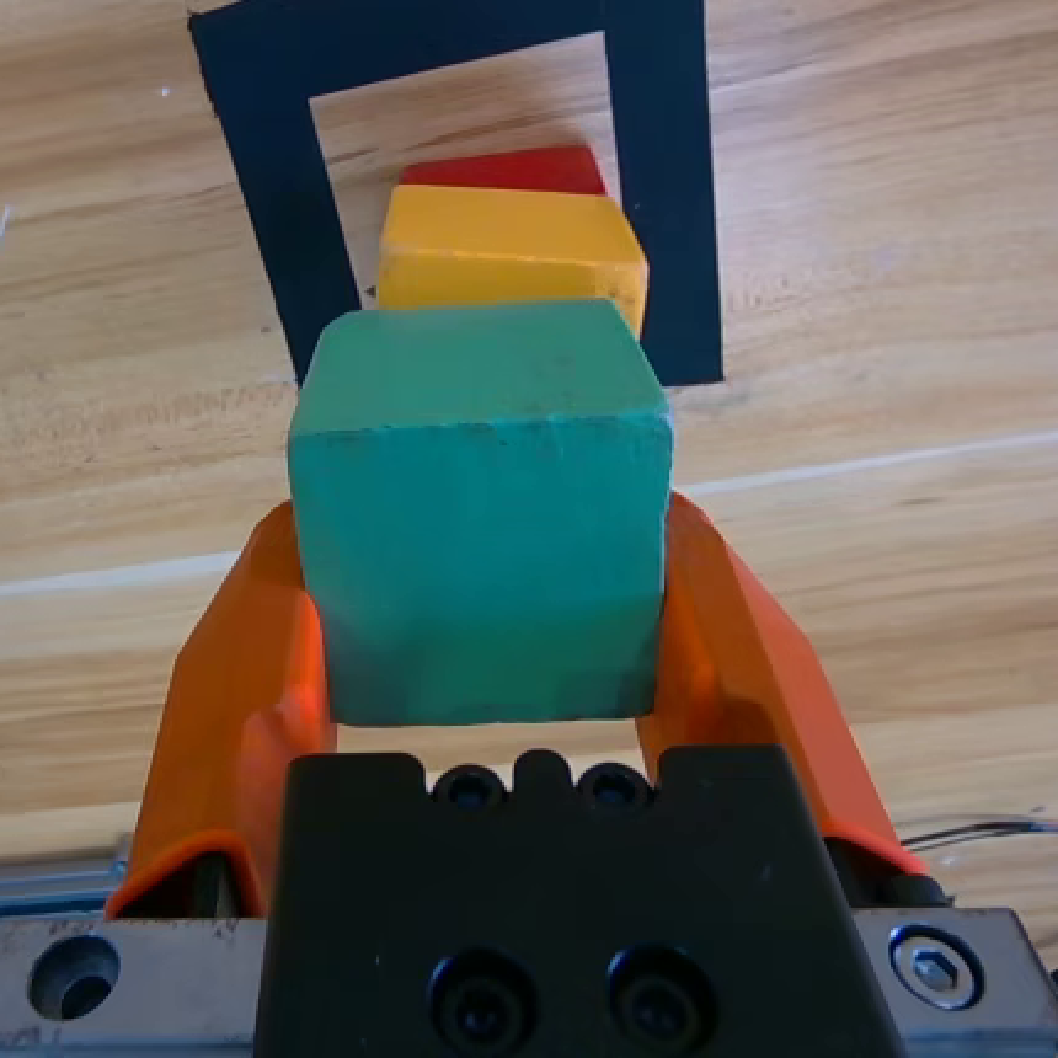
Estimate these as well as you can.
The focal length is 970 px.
(1) In this image, is the green cube at column 478, row 503 narrower than 2 cm?
Solution: no
